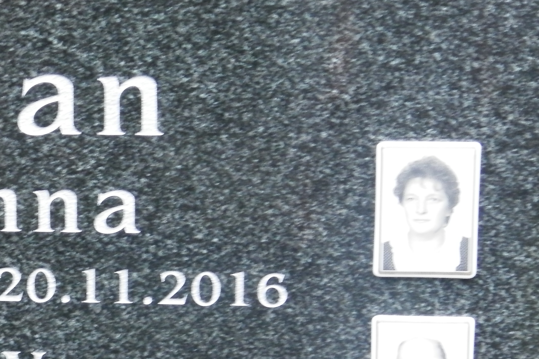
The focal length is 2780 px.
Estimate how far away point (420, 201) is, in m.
2.413
